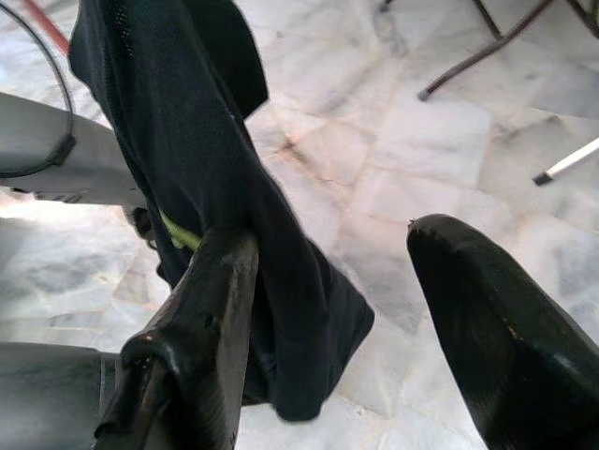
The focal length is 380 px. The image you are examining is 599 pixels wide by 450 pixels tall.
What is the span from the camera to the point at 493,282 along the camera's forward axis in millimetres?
65

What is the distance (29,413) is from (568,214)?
41.83 inches

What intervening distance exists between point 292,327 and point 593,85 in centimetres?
130.4

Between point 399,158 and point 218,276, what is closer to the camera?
point 218,276

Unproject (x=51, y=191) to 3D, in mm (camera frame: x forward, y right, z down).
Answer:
(370, -242, -26)

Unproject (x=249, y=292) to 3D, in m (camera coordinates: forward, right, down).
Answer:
(0.080, -0.010, 0.016)

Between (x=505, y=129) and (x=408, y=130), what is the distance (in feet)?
0.843

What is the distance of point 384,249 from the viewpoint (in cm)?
90.2

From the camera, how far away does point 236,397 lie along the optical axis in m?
0.070

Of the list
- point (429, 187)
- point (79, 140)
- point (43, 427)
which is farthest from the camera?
point (429, 187)

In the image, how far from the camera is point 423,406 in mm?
756

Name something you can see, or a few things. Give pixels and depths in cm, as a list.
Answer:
- black garment (188, 159): 10.0 cm

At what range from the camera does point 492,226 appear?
90.5 cm

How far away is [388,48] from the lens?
1.180m

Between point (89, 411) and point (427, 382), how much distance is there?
67.6 cm

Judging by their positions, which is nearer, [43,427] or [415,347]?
[43,427]

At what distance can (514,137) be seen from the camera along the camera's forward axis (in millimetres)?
1001

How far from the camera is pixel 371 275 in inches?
34.60
